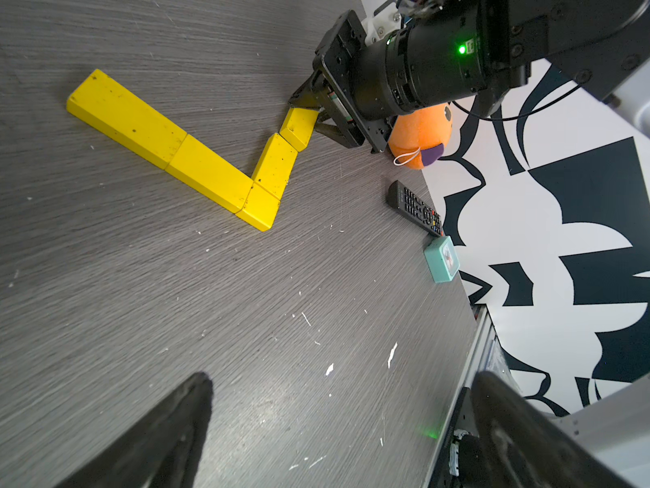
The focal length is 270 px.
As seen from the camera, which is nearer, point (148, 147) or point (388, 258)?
point (148, 147)

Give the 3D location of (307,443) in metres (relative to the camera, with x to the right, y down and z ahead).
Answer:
(-0.015, 0.169, 0.254)

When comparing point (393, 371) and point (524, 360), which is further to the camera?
point (524, 360)

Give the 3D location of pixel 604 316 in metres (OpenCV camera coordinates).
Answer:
(0.516, 0.124, 0.482)

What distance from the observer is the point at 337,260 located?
32.3 centimetres

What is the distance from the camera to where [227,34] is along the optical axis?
0.27 metres

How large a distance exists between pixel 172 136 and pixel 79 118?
52 mm

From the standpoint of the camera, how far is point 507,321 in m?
0.60

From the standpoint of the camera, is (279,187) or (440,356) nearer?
(279,187)

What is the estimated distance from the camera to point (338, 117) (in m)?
0.25

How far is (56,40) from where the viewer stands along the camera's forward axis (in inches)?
7.16

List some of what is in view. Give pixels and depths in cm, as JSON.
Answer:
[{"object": "teal square clock", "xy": [441, 258], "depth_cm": 45.4}, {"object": "short yellow brick", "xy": [275, 165], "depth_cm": 26.6}, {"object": "orange plush toy", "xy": [419, 136], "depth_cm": 37.2}, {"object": "small yellow corner brick", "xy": [259, 207], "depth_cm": 24.5}, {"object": "black remote control", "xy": [414, 207], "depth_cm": 43.7}]

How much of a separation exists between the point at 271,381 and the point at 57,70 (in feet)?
0.84

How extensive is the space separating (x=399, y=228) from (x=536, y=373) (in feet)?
1.62

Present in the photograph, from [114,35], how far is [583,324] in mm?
780

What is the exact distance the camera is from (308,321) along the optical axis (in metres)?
0.28

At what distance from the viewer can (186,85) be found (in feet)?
0.77

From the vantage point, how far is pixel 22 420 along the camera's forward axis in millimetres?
147
